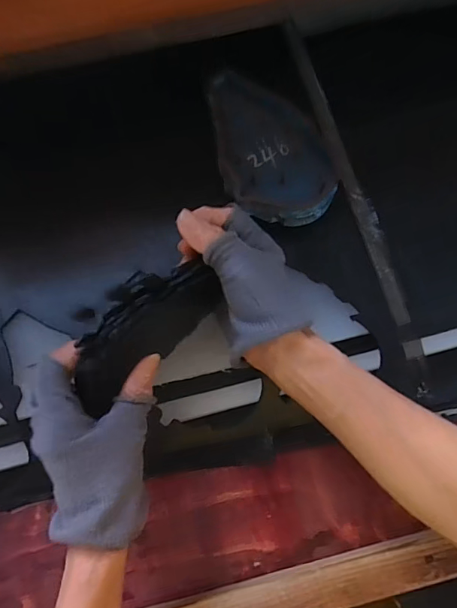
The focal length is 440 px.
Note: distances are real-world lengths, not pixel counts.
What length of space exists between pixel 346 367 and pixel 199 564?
0.760ft

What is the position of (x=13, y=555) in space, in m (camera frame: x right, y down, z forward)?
(-0.187, 0.219, 0.381)

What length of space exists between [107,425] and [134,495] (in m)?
0.05

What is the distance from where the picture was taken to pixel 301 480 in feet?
1.30

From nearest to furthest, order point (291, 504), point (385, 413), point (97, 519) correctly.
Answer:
point (97, 519) < point (385, 413) < point (291, 504)

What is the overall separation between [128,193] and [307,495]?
334 millimetres

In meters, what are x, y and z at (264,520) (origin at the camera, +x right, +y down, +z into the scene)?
(0.031, 0.191, 0.385)

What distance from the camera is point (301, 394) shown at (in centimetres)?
30.3

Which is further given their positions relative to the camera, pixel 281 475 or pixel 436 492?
pixel 281 475

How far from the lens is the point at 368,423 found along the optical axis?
0.29 metres

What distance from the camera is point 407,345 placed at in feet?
1.20

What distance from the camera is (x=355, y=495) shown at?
1.300ft

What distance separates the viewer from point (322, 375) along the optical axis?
0.952 feet

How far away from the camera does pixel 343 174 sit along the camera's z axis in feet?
1.33

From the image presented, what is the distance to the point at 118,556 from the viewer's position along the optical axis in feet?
0.86

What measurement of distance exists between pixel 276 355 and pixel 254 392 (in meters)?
0.08

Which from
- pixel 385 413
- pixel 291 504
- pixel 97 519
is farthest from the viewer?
pixel 291 504

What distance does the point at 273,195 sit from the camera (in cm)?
37.2

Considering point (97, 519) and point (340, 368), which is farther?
point (340, 368)

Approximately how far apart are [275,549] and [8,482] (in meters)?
0.24

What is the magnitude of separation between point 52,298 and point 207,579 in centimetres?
27.9

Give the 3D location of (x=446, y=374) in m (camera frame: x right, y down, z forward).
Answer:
(0.200, 0.064, 0.401)

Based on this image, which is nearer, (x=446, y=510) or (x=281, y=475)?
(x=446, y=510)
